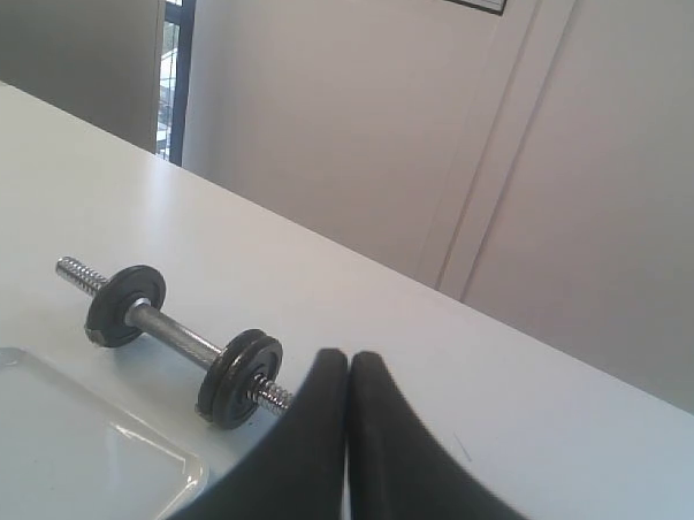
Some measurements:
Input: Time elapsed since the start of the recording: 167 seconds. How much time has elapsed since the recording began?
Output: 167 seconds.
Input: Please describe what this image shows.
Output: A dumbbell with a metal bar and dark weight plates lies on a white table beside a pale tray, with a dark gripper at the bottom of the view.
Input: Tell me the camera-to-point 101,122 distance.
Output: ~168.6 centimeters
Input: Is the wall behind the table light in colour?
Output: Yes, the wall is light in colour.
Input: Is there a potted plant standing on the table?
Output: No, there is no potted plant on the table.
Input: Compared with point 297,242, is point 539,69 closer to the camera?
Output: no
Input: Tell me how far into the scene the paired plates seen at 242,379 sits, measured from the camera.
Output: ~50.3 centimeters
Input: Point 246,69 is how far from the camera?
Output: ~146.0 centimeters
